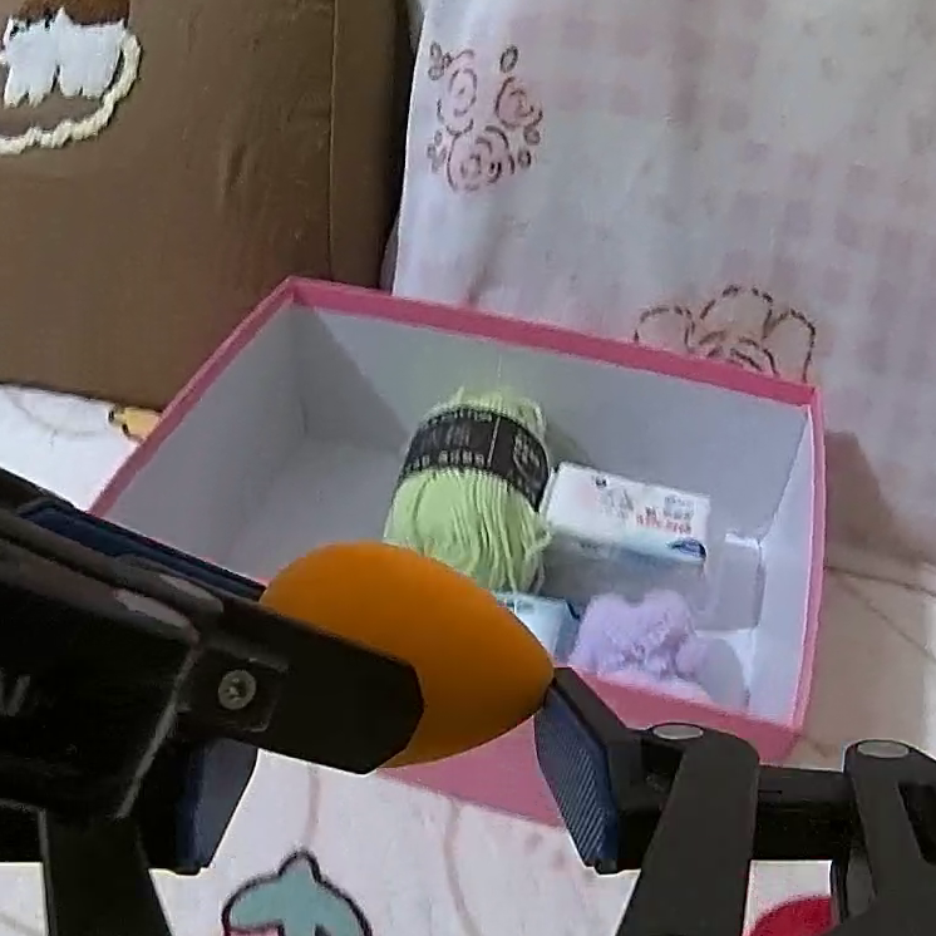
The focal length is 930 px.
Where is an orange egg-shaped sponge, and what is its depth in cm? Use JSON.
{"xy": [483, 669], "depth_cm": 13.8}
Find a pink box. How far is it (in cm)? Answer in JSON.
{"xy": [274, 454], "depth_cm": 53.4}
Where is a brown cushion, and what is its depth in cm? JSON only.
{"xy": [218, 6], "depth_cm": 45.7}
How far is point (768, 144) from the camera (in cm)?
40.0
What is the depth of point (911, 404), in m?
0.428
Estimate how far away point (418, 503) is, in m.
0.434
